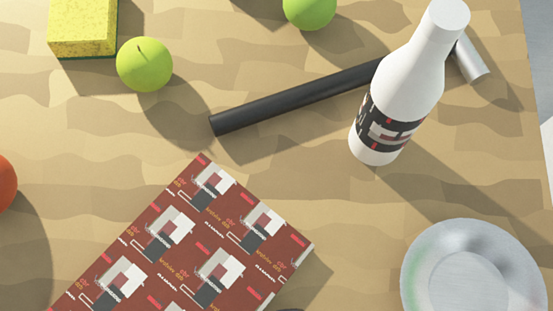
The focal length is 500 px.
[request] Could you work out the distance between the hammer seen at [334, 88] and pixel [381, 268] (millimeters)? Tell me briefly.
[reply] The distance separating the hammer seen at [334, 88] and pixel [381, 268] is roughly 203 mm.
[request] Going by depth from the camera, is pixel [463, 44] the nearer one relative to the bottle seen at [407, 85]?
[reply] no
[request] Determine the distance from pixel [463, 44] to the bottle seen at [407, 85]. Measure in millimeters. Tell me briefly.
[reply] The vector from pixel [463, 44] to the bottle seen at [407, 85] has a length of 224 mm.
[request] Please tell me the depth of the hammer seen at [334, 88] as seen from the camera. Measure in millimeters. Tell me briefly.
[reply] In camera coordinates, the hammer seen at [334, 88] has a depth of 564 mm.
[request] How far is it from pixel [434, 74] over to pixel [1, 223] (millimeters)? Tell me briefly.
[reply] The segment joining pixel [434, 74] and pixel [1, 223] has a length of 445 mm.
